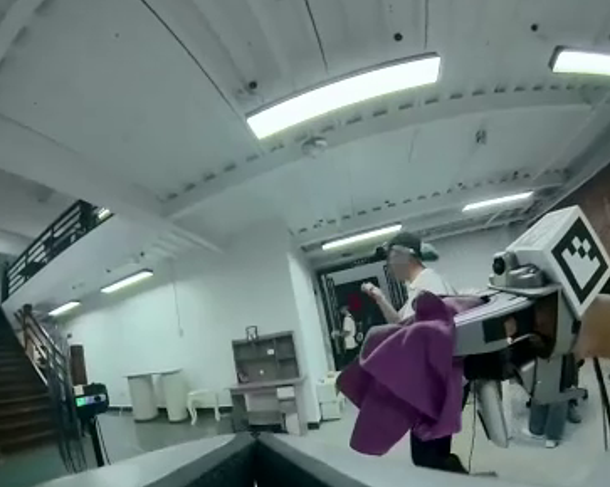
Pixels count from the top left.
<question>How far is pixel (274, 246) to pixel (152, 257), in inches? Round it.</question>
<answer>About 83 in.</answer>
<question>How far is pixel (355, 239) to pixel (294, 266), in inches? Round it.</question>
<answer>About 38 in.</answer>
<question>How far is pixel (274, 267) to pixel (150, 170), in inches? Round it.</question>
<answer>About 78 in.</answer>
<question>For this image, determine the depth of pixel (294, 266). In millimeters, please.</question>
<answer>About 3764 mm.</answer>
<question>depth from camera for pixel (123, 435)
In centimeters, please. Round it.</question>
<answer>About 200 cm.</answer>
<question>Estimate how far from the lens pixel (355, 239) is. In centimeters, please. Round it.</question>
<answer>About 386 cm.</answer>
